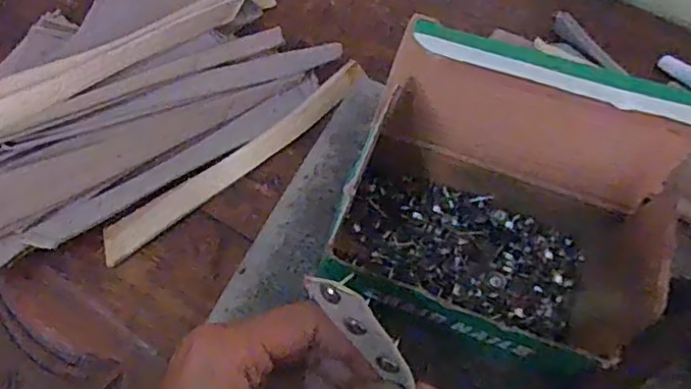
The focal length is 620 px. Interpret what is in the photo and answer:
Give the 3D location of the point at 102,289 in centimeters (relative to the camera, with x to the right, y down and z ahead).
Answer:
(-12.9, 5.1, 31.1)

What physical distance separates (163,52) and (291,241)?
0.439 ft

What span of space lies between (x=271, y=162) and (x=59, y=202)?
12.1 cm

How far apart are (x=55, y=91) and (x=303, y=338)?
0.203 metres

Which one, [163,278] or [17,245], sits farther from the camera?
[163,278]

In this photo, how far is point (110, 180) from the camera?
1.043ft

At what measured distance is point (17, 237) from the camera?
29.1 centimetres

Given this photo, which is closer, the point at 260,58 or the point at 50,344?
the point at 50,344

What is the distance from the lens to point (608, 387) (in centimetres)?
31.8

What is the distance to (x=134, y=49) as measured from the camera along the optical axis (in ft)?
1.114

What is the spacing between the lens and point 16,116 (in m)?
0.310

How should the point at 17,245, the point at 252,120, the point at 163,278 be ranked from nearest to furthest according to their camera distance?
the point at 17,245 < the point at 163,278 < the point at 252,120

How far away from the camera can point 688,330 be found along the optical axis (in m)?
0.333

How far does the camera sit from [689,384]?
32.5cm

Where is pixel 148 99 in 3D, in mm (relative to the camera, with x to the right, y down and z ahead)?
(-112, -54, 333)

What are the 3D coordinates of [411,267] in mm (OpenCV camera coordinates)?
(29, 35, 313)

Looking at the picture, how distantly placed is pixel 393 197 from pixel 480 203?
42mm

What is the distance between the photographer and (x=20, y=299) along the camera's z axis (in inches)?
11.92

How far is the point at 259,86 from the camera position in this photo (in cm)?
35.8

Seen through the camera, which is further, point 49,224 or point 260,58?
point 260,58

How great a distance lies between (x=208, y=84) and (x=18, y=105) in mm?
107

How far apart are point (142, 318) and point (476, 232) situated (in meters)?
0.175

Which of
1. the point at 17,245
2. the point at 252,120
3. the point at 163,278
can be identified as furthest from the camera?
the point at 252,120
